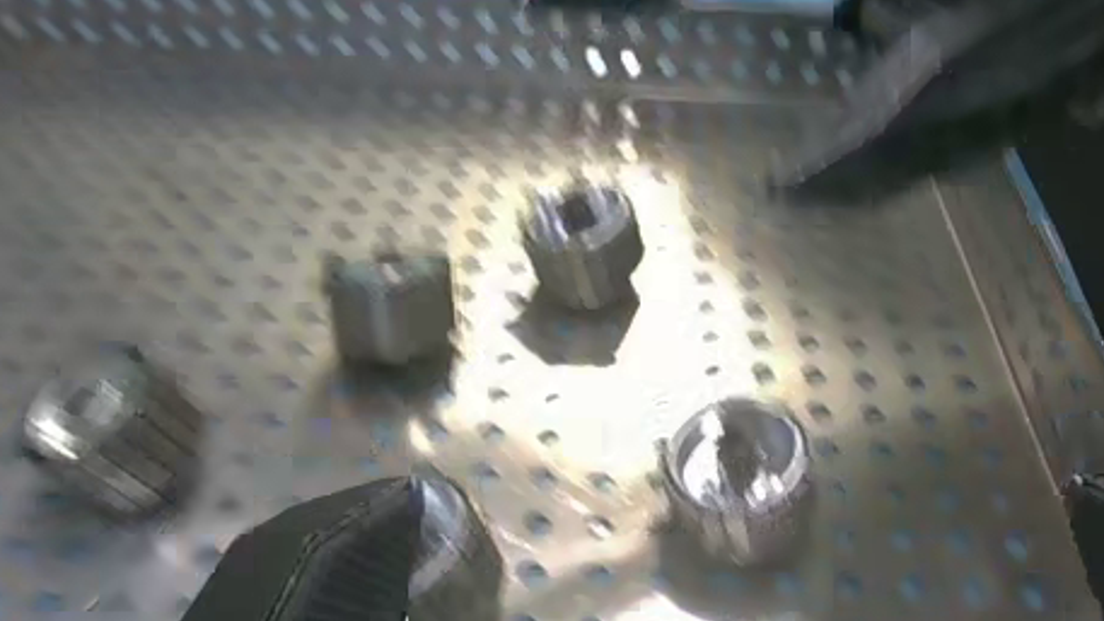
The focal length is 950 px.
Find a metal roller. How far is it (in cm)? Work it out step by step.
Location: (112, 428)
Edges: (56, 378), (185, 487)
Span in the image = sqrt((185 - 56)^2 + (487 - 378)^2) = 169 px
Real span: about 3.9 cm
Depth = focal length * real span / span in the image = 950 * 3.9 / 169 = 21.9 cm
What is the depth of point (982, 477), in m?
0.250
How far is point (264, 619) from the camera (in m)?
0.070
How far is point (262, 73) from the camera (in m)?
0.386
